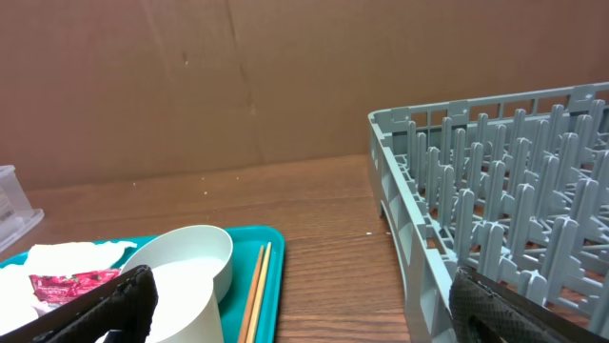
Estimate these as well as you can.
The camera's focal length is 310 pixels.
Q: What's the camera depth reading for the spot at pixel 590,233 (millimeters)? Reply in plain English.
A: About 315 millimetres.
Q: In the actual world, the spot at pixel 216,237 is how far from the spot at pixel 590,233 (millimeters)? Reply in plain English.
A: It's about 405 millimetres.
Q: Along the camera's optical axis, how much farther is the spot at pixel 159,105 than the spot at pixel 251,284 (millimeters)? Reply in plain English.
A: 269 millimetres.
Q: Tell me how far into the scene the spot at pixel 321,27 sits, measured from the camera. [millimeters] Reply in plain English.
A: It's about 523 millimetres away.
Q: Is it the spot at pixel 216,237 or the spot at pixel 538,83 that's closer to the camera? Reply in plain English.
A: The nearer one is the spot at pixel 216,237.
